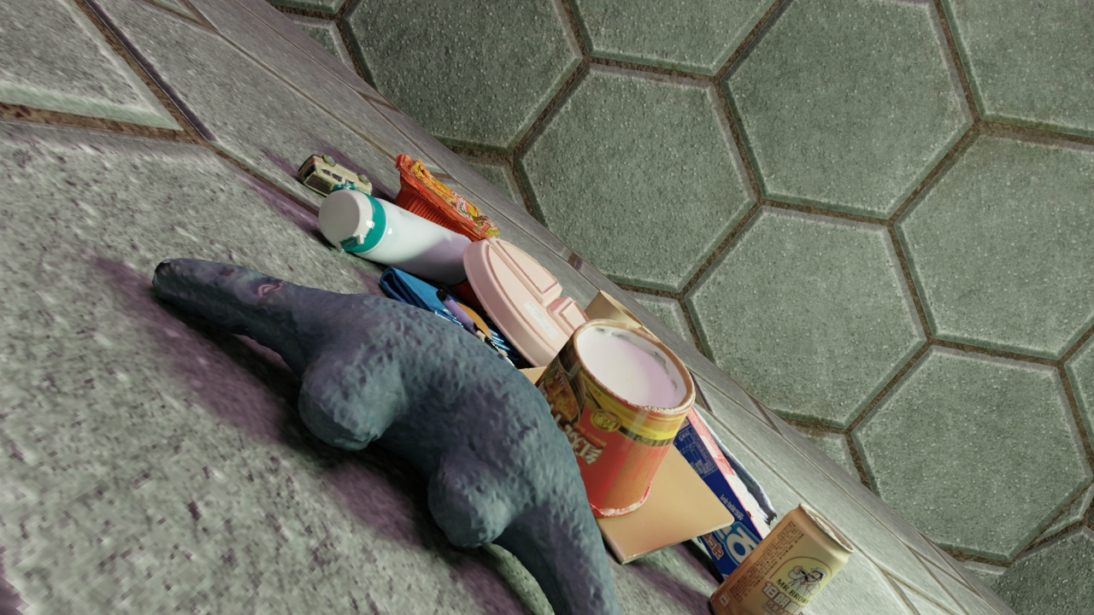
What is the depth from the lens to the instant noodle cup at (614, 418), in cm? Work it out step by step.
Edges: (574, 332), (647, 497)
True size across the line of sight ≈ 14.8 cm
Apparent size = √((647 - 574)² + (497 - 332)²) = 180 px
Focal length ≈ 780 px
Depth = focal length × true size / apparent size = 780 × 14.8 / 180 = 64.1 cm
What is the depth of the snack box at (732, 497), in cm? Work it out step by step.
Edges: (692, 408), (724, 579)
True size across the line of sight ≈ 17.2 cm
Apparent size = √((724 - 692)² + (579 - 408)²) = 174 px
Depth = focal length × true size / apparent size = 780 × 17.2 / 174 = 77.1 cm
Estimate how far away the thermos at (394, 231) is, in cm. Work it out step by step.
Edges: (318, 211), (463, 259)
True size across the line of sight ≈ 16.8 cm
Apparent size = √((463 - 318)² + (259 - 211)²) = 153 px
Depth = focal length × true size / apparent size = 780 × 16.8 / 153 = 85.6 cm
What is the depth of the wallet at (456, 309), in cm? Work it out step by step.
Edges: (380, 277), (508, 345)
True size across the line of sight ≈ 14.8 cm
Apparent size = √((508 - 380)² + (345 - 277)²) = 145 px
Depth = focal length × true size / apparent size = 780 × 14.8 / 145 = 79.6 cm
